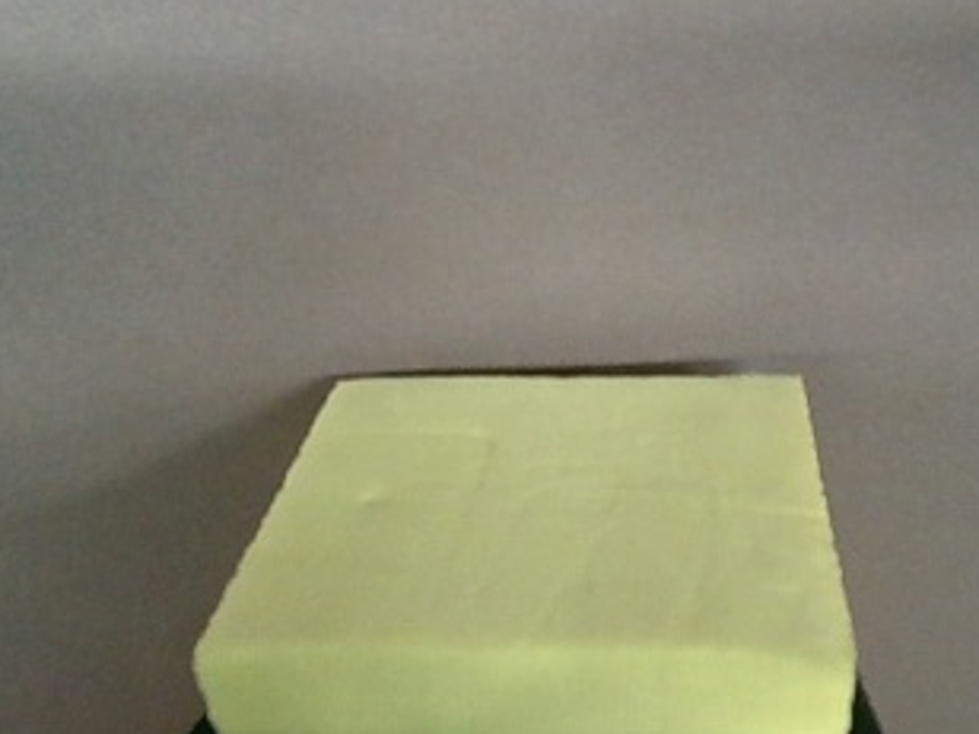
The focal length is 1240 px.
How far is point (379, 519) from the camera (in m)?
0.14
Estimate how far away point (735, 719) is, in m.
0.12
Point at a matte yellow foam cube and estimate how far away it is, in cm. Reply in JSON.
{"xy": [522, 659], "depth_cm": 11.5}
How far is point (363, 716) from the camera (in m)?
0.12
